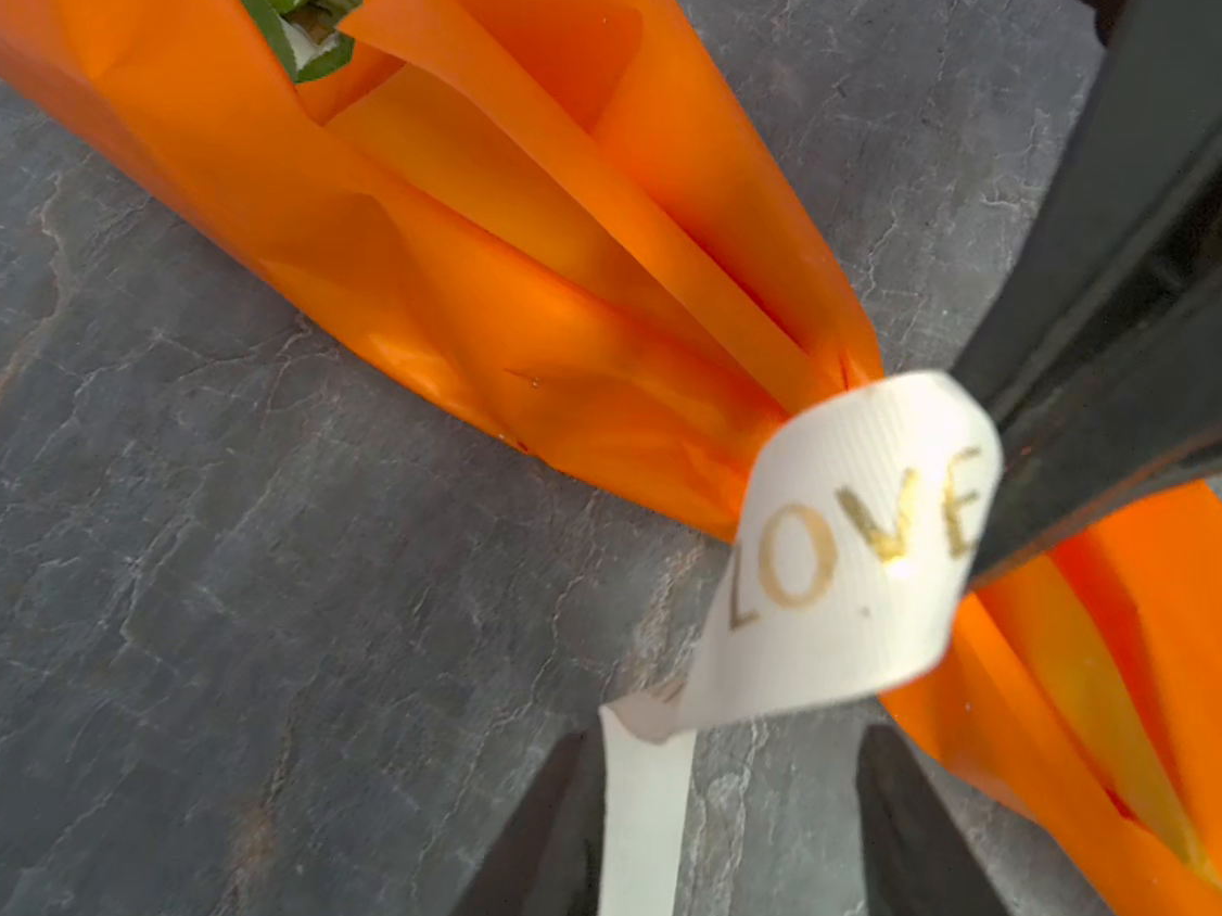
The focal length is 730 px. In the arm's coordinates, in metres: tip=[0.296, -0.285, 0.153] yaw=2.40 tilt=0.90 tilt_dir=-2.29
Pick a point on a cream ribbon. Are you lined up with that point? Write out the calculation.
Cream ribbon: pixel (854, 550)
Going straight down, the gripper lands at: (718, 748)
Offset right in the image ≈ 0.016 m
Offset up in the image ≈ 0.020 m
Image right, in the arm's axes = (cos(yaw), sin(yaw)) = (cos(2.40), sin(2.40)) = (-0.737, 0.675)
Image up, in the arm's axes = (-sin(yaw), cos(yaw)) = (-0.675, -0.737)
Move = offset right · image right + offset up · image up = 0.016 · (-0.737, 0.675) + 0.020 · (-0.675, -0.737) = (-0.025, -0.004) m
New position = tip + move = (0.296, -0.285) + (-0.025, -0.004) = (0.271, -0.289) m
Length of the move = √((-0.025)² + (-0.004)²) = 0.025 m
Lined up (within 0.02 m)? 0.025 ≥ 0.02, so no
